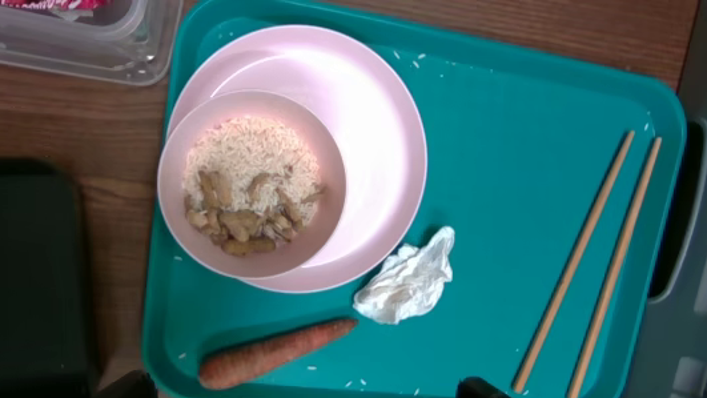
If you crop this photo a little at a time from the bottom edge, which of the carrot or the white tissue gets cut off first? the carrot
After turning the picture upside down, would the carrot end up nearer the top edge than the white tissue? yes
To grab the carrot from the side while staying clear of the white tissue, approach from its right or left side, camera's view? left
To centre the carrot, which direction would be productive to pan, left or right? left
